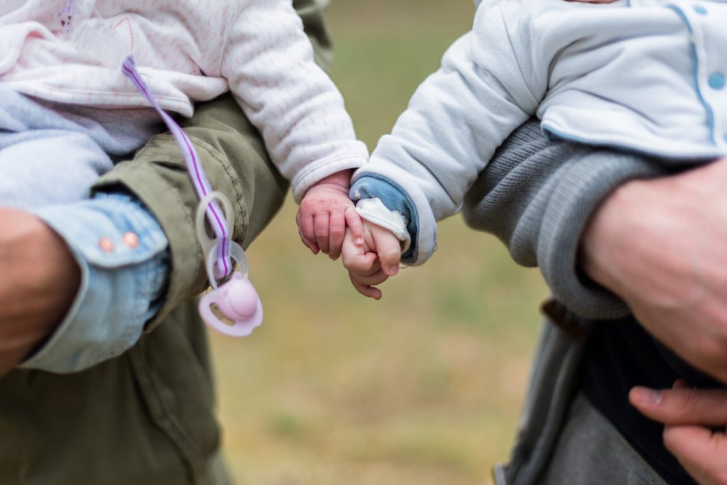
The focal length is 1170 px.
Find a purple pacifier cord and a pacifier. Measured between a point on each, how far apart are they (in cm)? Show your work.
Purple pacifier cord: at (191, 169), depth ~ 75.0 cm
Pacifier: at (234, 288), depth ~ 75.7 cm
Offset in the image plane ~ 8.1 cm
Depth offset = 75.7 - 75.0 = 0.7 cm
Straight-line distance = sqrt(offset in the image plane**2 + depth offset**2) = sqrt(8.1**2 + 0.7**2) = 8.1 cm
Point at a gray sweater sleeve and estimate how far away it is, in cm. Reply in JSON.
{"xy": [551, 209], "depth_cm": 72.4}
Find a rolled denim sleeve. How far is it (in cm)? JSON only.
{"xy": [106, 279], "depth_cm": 67.8}
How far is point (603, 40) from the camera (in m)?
0.776
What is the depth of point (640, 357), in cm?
84.0
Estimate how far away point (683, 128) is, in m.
0.742
